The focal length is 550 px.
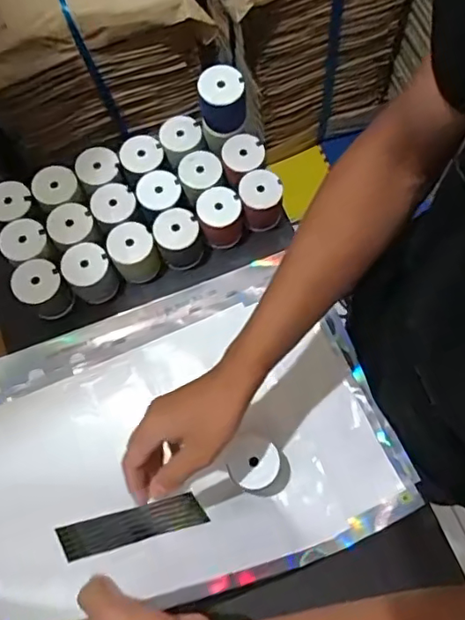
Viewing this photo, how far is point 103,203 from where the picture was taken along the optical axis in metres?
0.69

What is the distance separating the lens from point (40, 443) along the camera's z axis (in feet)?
2.15

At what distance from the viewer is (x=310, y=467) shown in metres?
0.64

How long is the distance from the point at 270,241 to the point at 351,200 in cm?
29.5

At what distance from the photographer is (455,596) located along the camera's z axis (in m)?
0.35

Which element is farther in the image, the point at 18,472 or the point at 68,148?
the point at 68,148

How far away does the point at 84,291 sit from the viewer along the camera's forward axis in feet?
2.23

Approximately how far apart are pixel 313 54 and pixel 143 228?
0.82 metres

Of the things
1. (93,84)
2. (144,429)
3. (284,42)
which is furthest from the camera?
(284,42)

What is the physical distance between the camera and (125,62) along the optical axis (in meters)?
0.91

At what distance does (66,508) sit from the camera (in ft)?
2.07

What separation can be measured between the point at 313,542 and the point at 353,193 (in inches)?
15.09

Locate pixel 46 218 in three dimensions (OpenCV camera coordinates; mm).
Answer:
(-226, -112, 685)

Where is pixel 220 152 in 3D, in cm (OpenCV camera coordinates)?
(-1.4, -20.2, 70.6)

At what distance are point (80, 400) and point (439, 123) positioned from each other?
49.9 centimetres

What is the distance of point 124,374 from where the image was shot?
0.68 metres

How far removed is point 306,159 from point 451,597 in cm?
140.2

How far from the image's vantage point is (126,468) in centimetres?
51.0

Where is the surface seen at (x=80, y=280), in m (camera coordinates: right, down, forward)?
(-0.178, -0.035, 0.661)

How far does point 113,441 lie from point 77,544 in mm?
145

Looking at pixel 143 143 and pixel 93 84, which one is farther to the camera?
pixel 93 84

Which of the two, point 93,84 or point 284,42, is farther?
point 284,42

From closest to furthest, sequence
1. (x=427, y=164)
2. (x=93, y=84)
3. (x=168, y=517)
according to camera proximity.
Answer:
1. (x=427, y=164)
2. (x=168, y=517)
3. (x=93, y=84)
